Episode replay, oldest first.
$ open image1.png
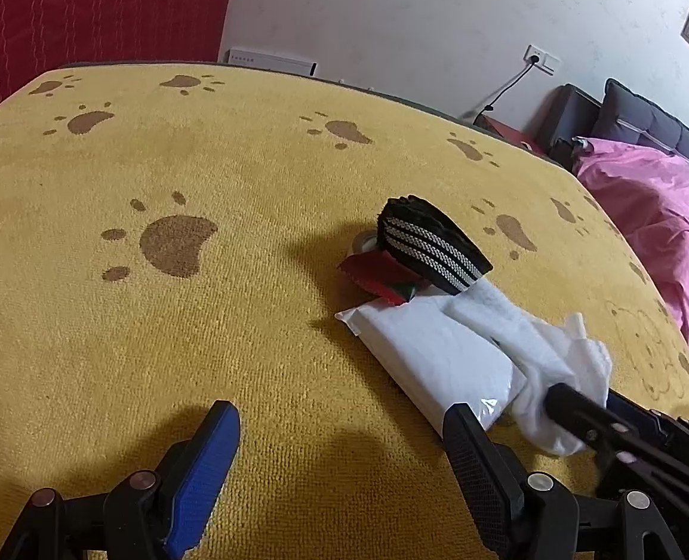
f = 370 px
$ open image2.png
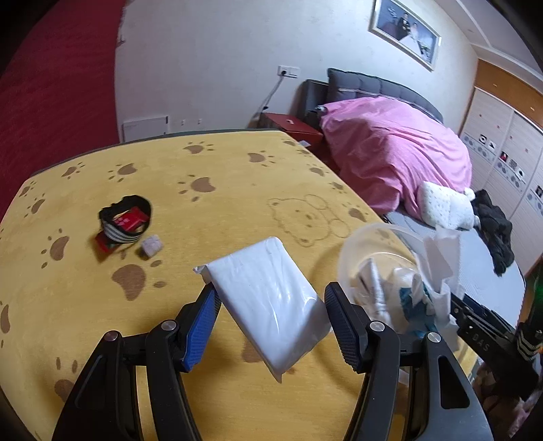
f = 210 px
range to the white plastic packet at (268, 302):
10.6 cm
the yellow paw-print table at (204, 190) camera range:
30.1 cm
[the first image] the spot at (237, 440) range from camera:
10.8 cm
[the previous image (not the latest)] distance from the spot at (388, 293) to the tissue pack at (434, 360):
3.5 cm
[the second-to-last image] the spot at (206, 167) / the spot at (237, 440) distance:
17.1 cm
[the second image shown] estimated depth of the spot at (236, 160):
38.0 cm
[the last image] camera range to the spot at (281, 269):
11.9 cm
